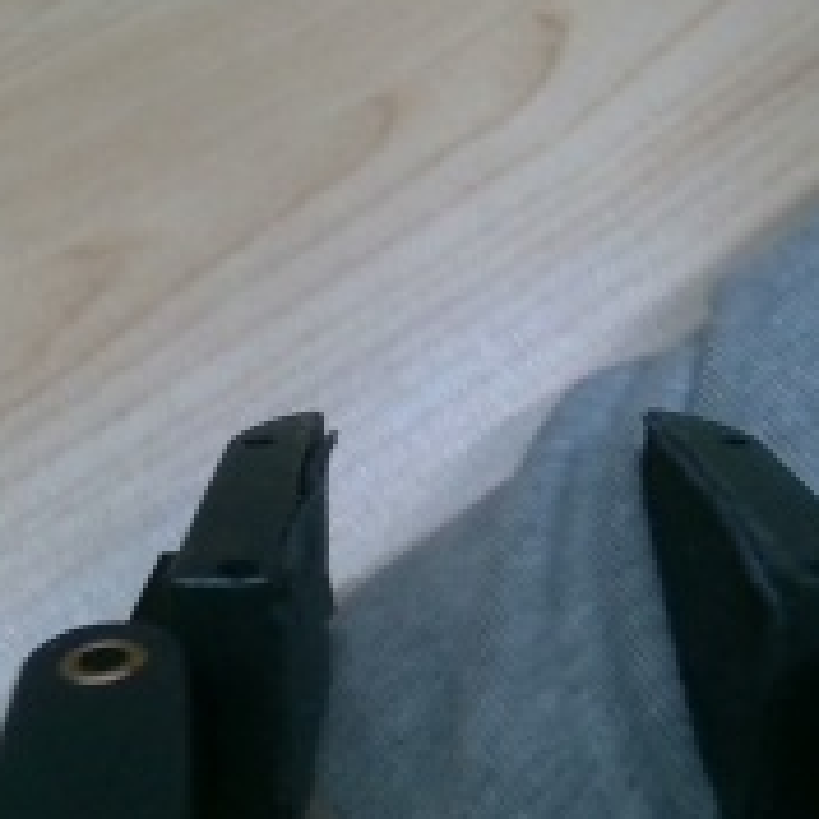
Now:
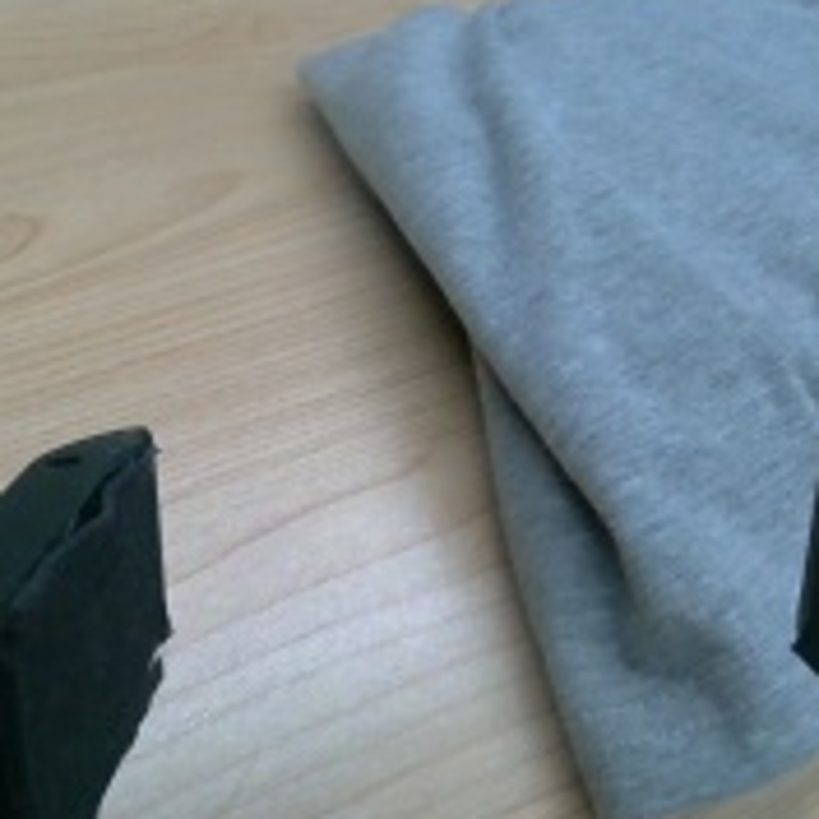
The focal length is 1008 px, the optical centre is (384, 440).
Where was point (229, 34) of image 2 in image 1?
out of view
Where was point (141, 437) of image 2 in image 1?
on the gripper
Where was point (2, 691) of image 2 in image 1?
on the gripper
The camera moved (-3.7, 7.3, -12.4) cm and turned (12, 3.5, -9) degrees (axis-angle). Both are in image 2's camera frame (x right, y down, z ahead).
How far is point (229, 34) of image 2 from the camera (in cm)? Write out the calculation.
Same point in image 1: out of view, so can't triangulate
Depth by eye ≈ 28.9 cm
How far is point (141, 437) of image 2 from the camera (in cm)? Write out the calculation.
Same point in image 1: it moves with the camera, so can't triangulate
Depth by eye ≈ 10.1 cm
